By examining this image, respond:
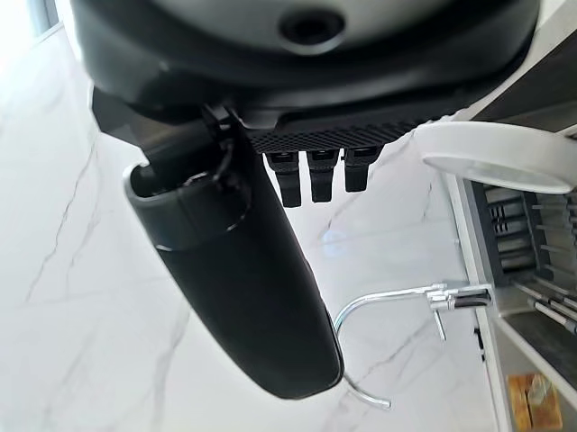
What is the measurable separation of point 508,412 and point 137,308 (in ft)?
2.789

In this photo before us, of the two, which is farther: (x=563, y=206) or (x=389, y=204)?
(x=389, y=204)

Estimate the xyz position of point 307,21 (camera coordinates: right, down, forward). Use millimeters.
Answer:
(3, -31, 42)

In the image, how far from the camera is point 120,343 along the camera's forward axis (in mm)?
761

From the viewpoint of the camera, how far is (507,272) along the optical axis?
40.7cm

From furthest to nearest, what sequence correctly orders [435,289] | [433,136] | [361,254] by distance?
[361,254]
[435,289]
[433,136]

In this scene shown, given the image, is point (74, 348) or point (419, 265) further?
point (74, 348)

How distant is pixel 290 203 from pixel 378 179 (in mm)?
479

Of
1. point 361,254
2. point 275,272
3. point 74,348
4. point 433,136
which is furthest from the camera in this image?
point 74,348

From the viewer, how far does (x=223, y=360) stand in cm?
69.0

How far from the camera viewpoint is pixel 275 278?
66 millimetres

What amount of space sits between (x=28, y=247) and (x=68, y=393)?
0.460 meters

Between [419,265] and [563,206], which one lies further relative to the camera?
[419,265]

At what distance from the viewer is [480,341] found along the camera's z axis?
21.90 inches

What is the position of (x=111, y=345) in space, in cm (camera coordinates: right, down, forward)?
(-50.2, 34.4, 76.8)

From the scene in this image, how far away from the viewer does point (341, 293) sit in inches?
25.41

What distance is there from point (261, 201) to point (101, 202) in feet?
2.791

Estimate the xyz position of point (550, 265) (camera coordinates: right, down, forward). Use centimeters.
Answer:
(36.5, 5.8, 37.7)

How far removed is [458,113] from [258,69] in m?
0.484

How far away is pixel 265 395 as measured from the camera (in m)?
0.668

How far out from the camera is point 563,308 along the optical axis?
0.286 meters

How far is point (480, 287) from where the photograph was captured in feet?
1.470

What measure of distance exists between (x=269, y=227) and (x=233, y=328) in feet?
0.090
